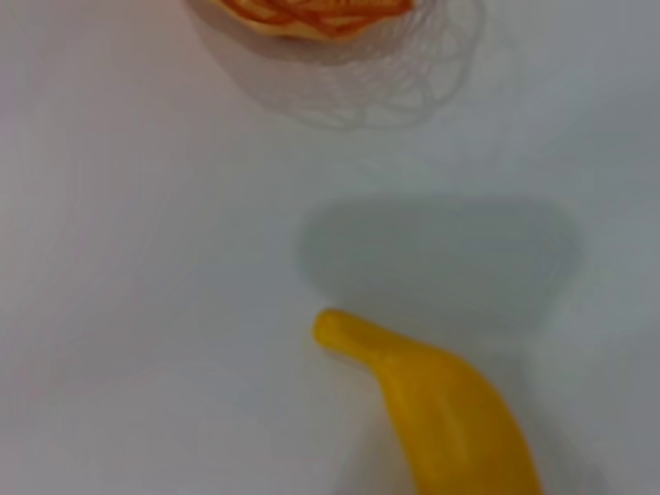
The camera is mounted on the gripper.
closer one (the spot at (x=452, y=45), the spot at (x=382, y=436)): the spot at (x=382, y=436)
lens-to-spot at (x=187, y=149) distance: 8.6 inches
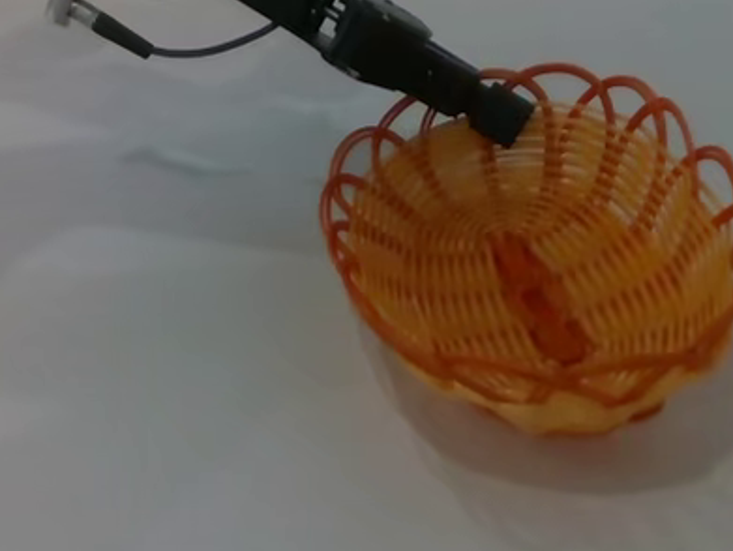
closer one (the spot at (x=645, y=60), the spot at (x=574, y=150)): the spot at (x=574, y=150)
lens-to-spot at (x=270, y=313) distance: 15.6 inches
